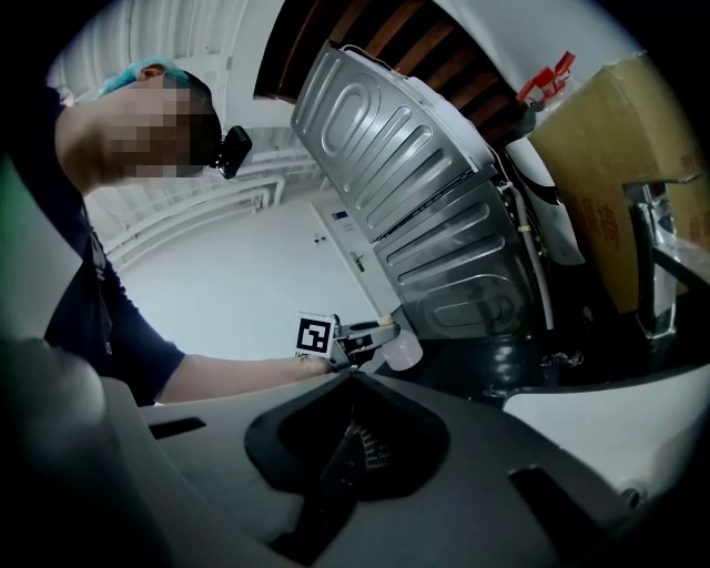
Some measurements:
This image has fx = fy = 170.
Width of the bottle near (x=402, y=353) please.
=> around 7.8 centimeters
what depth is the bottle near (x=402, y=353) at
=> around 31.5 centimeters
